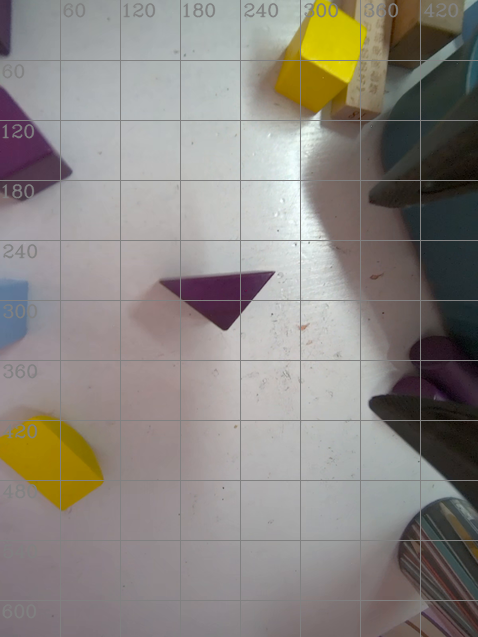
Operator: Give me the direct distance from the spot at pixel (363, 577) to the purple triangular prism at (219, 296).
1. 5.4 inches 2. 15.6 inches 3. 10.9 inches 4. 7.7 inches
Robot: 3.
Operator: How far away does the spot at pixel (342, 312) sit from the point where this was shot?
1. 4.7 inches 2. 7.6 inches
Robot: 2.
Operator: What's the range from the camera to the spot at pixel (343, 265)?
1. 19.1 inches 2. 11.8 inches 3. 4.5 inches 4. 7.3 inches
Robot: 4.
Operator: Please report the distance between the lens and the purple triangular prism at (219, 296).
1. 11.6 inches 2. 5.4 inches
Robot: 2.
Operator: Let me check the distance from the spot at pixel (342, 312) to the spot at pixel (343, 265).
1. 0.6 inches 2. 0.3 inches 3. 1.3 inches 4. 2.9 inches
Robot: 3.
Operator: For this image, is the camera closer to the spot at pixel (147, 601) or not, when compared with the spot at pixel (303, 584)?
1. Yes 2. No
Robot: 1.
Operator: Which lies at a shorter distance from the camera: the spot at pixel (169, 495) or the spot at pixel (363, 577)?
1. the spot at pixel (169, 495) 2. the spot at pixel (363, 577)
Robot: 1.
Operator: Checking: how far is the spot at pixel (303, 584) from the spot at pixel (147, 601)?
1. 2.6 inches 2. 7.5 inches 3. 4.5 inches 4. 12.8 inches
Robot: 3.
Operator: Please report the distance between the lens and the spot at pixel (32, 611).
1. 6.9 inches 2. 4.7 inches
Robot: 1.
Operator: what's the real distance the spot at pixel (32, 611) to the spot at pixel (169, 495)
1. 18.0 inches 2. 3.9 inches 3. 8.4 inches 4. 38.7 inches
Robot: 2.
